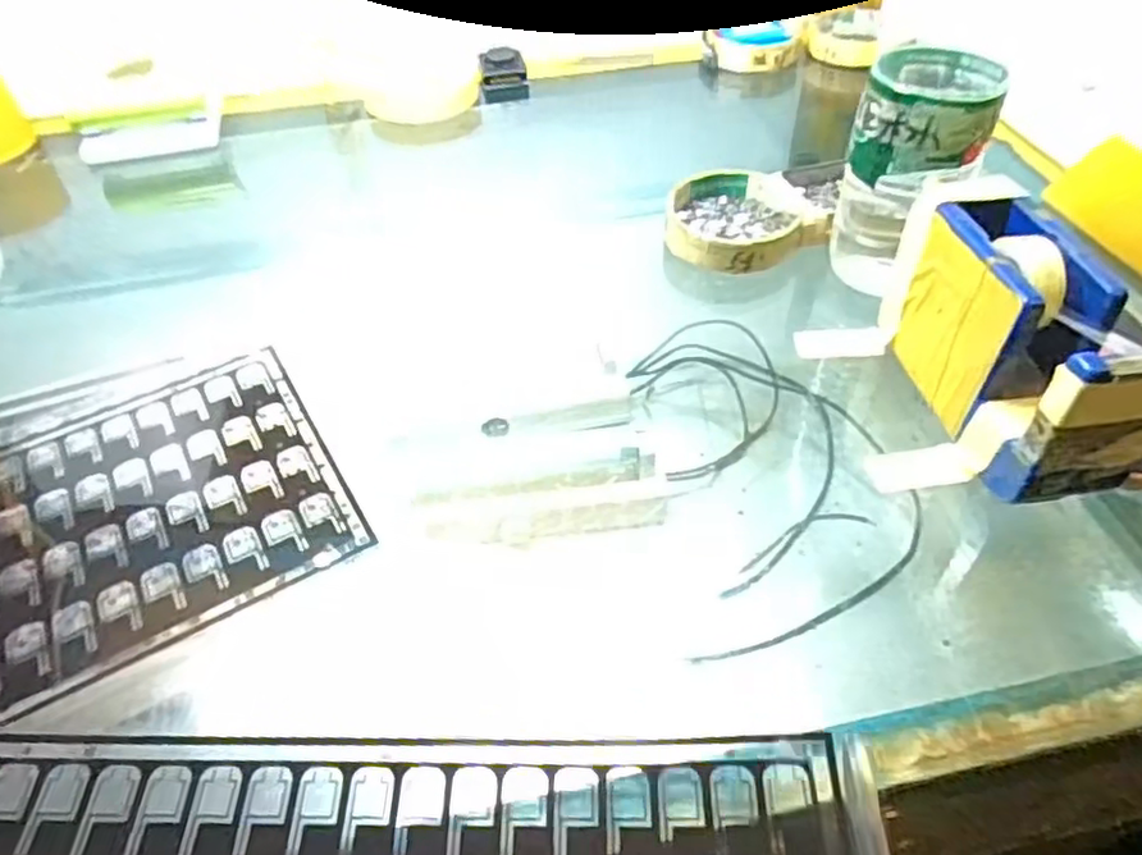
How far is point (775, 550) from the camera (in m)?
0.555
